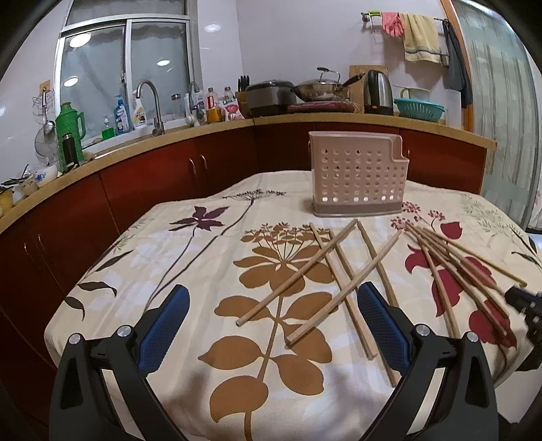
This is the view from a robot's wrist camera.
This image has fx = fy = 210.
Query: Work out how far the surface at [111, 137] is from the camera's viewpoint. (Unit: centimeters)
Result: Close to 86.7cm.
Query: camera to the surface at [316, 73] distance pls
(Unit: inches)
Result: It's roughly 45.2in from the lens.
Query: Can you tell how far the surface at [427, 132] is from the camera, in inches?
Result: That's 21.3in.
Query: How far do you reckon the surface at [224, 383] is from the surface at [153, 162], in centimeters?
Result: approx 75.3cm
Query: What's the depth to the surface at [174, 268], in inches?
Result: Around 11.1in.
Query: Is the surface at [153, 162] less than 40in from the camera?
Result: Yes.
